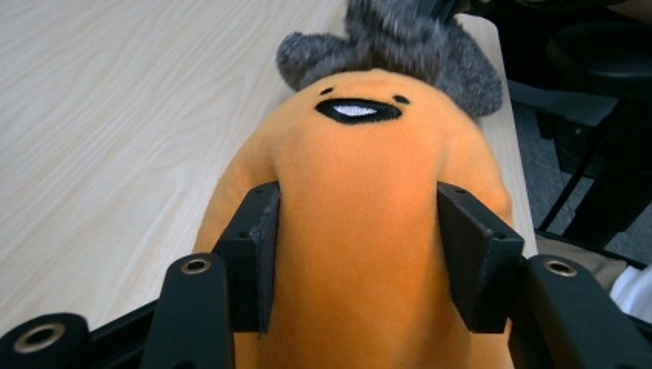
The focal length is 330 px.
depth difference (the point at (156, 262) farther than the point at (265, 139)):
0.08 m
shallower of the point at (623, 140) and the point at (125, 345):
the point at (125, 345)
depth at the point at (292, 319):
0.08 m
